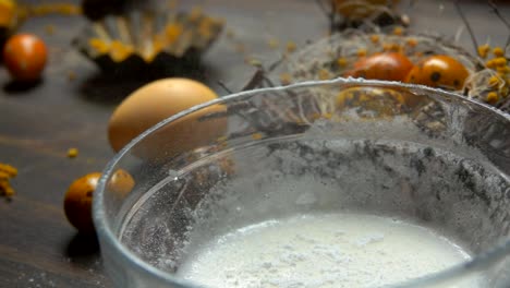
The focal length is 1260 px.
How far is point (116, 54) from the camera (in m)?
0.743
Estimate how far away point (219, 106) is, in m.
0.516
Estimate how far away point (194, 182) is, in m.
0.514
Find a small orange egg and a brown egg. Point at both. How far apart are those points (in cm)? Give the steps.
Small orange egg: pixel (383, 67), depth ≈ 59.0 cm
Brown egg: pixel (161, 109), depth ≈ 59.3 cm
Difference across the image ≈ 10.6 cm
Depth difference = 59.3 − 59.0 = 0.3 cm
Distance = √(difference across the image² + depth difference²) = √(10.6² + 0.3²) = 10.6 cm
